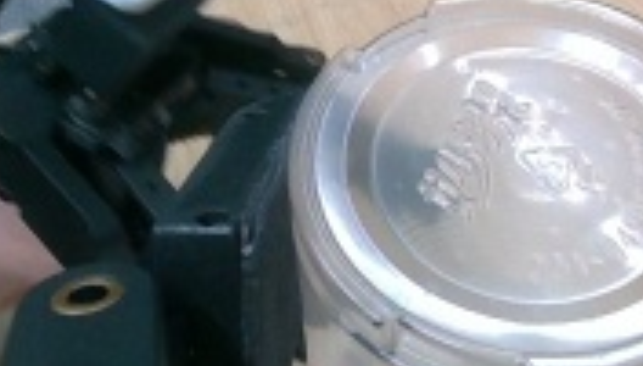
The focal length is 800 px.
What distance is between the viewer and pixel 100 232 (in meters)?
0.208

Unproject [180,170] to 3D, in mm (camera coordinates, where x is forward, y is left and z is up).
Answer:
(445, 74, 8)

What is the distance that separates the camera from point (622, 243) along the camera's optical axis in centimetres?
7.8

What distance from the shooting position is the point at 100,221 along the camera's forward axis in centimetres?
20.9

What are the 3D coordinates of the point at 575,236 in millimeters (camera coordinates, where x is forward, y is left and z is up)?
(79, -26, -5)

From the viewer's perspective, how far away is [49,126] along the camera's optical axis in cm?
22.1

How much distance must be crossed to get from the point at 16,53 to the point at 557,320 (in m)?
0.192

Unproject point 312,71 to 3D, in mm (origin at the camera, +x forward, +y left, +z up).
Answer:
(273, 2, 38)

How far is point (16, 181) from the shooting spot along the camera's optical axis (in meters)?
0.223

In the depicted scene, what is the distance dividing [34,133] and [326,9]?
0.341 m

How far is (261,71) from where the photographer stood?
0.268m

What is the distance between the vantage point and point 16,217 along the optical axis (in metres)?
0.253

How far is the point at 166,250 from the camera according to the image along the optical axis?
0.238ft

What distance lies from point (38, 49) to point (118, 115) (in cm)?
2.7

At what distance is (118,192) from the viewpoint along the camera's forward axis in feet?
0.738
